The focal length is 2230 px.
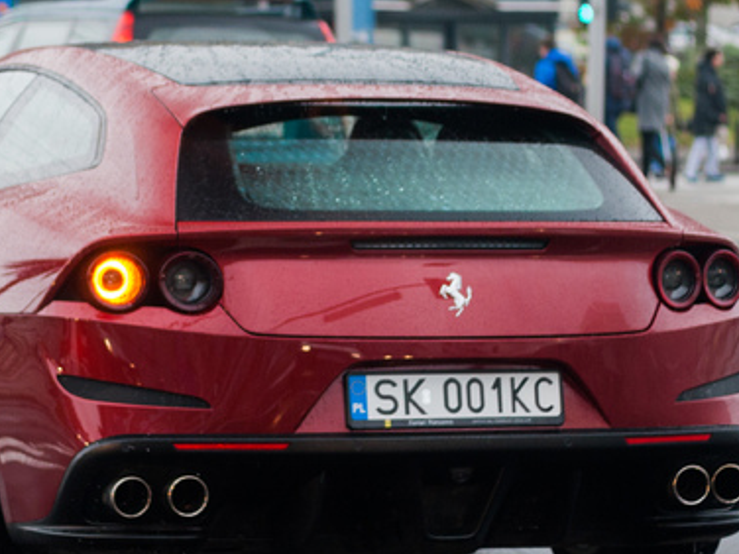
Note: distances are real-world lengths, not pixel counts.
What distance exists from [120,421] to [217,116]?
2.63ft

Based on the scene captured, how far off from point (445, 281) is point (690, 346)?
638mm

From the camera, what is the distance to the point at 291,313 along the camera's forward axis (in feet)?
16.2

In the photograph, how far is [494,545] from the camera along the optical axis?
518cm

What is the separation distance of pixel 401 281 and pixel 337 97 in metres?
0.54

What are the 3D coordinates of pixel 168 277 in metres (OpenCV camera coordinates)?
(-0.45, 0.00, 4.97)

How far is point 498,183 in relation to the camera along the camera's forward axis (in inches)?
210

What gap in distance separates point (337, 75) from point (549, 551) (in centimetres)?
168

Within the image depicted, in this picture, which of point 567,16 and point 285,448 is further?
point 567,16

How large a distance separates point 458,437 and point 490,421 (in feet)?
0.30

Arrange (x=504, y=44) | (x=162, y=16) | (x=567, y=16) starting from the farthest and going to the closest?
1. (x=567, y=16)
2. (x=504, y=44)
3. (x=162, y=16)

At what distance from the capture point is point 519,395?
5.05 m

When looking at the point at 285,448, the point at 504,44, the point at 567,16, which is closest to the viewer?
the point at 285,448

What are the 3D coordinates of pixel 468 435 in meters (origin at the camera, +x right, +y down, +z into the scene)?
(0.22, 0.35, 4.98)

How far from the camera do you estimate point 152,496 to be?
4979 mm

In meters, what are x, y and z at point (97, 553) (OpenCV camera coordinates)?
(-0.62, 0.63, 5.04)

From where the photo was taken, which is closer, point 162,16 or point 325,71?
point 325,71

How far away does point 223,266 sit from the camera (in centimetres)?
497

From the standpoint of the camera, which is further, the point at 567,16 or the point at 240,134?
the point at 567,16

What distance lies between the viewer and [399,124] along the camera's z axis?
17.7 ft

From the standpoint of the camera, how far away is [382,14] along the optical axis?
32826 millimetres

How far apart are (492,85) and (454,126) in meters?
0.28

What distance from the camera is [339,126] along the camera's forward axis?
5.71 meters
